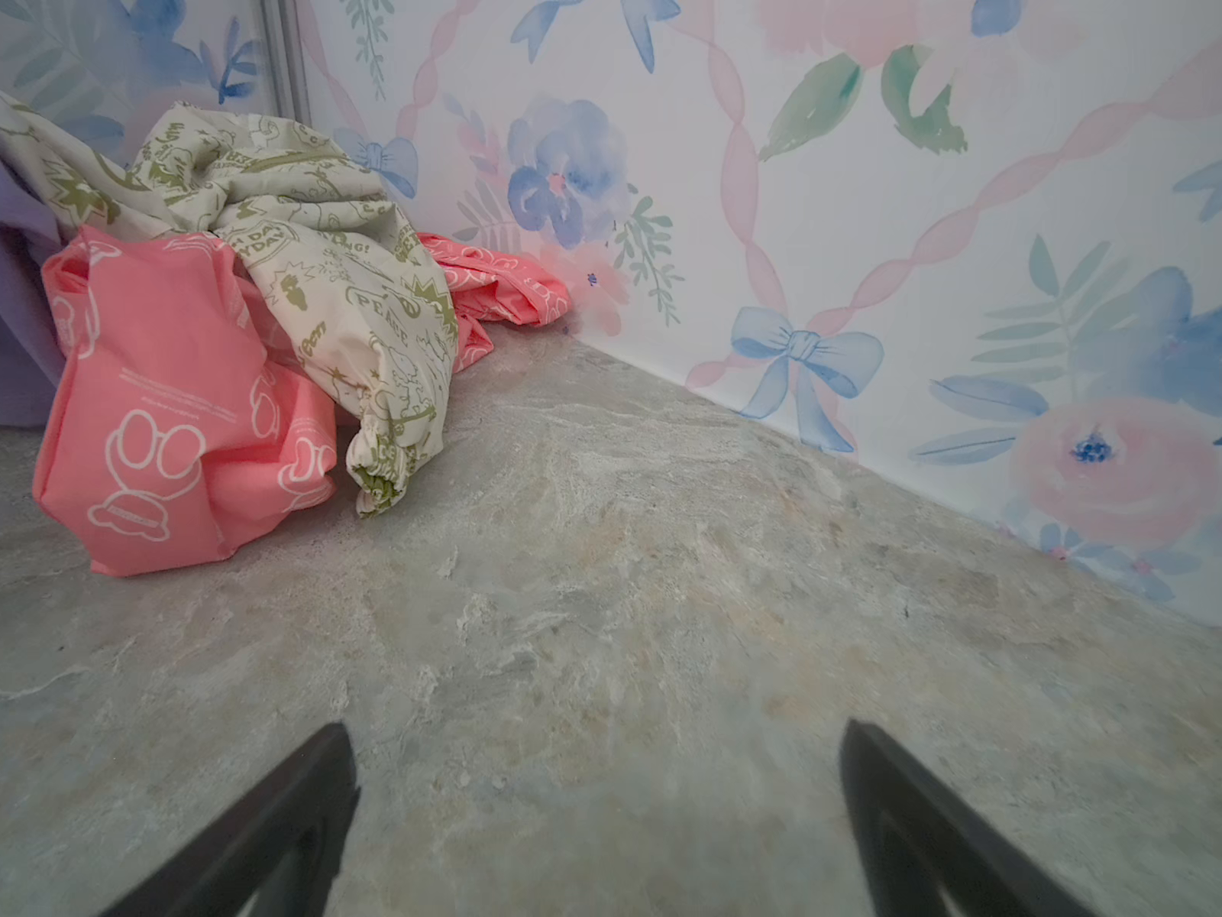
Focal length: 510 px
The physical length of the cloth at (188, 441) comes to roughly 7.1 inches.
